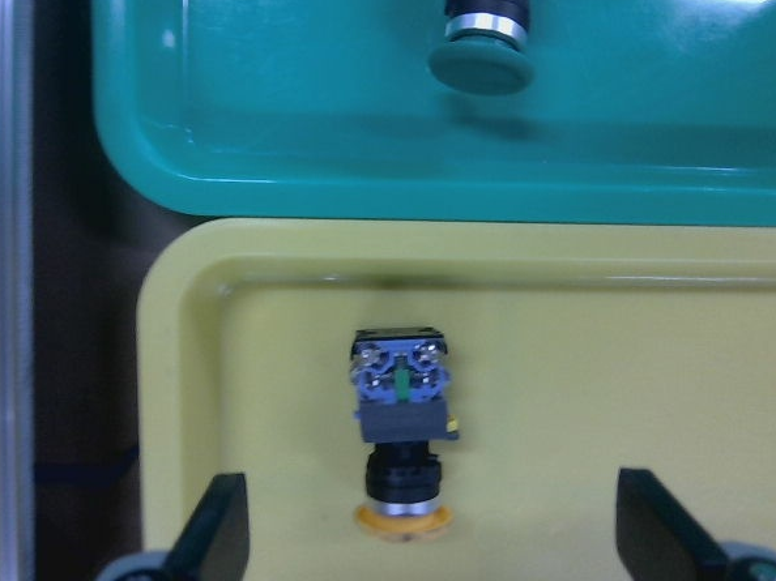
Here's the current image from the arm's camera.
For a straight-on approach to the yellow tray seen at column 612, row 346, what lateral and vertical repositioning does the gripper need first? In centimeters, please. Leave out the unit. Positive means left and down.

-8.3, -1.7

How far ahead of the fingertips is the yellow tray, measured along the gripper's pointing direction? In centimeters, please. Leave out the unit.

9.5

